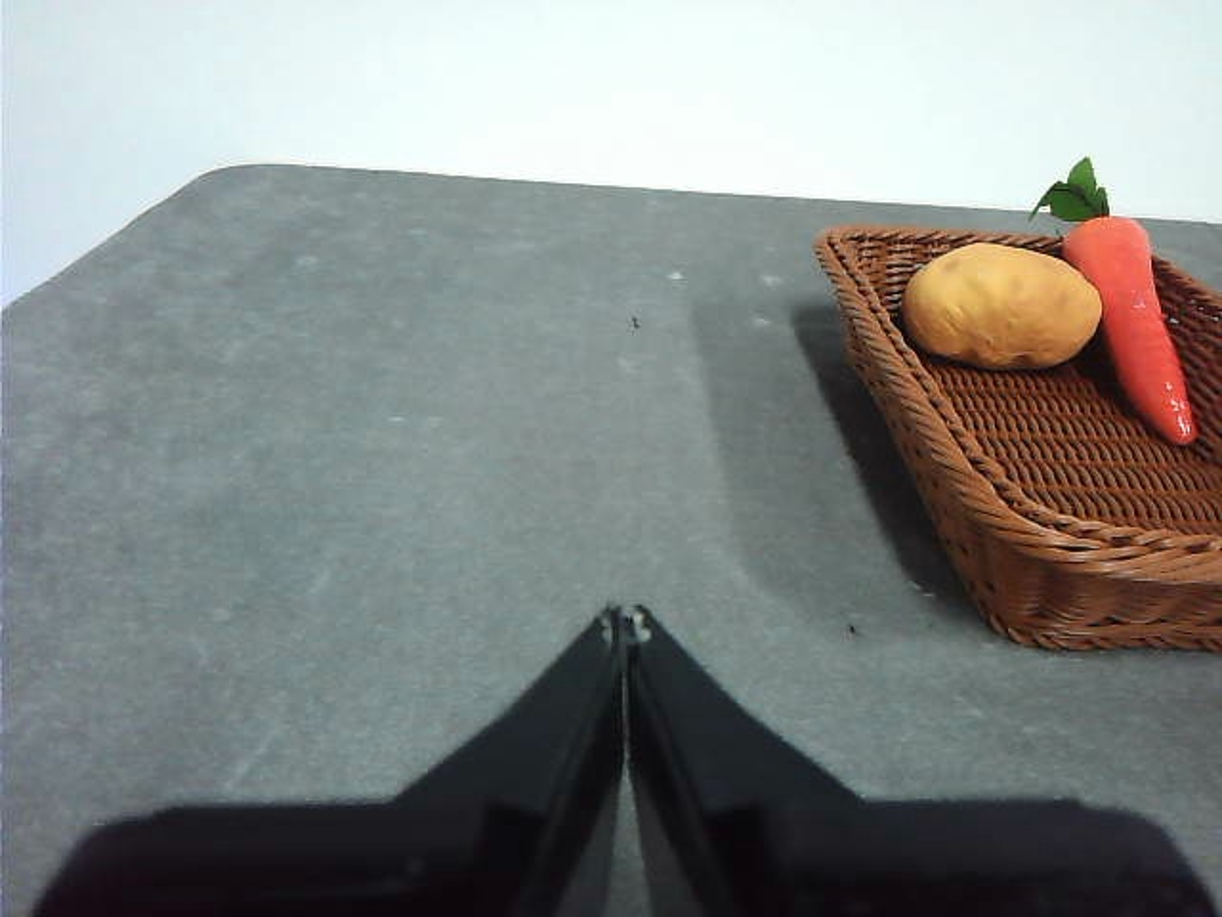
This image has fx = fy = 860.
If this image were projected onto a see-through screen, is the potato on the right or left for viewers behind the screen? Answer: left
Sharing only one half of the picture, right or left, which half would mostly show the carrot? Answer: right
